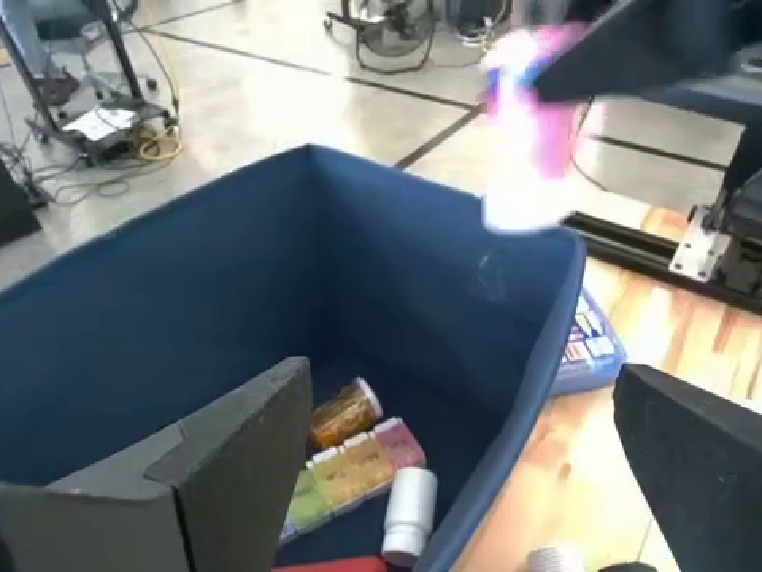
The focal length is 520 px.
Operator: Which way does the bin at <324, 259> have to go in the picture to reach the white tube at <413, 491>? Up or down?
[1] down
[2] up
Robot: 1
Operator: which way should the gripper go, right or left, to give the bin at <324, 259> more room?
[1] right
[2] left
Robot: 1
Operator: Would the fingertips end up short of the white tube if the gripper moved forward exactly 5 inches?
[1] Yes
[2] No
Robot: 1
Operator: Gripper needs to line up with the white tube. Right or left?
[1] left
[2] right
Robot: 1
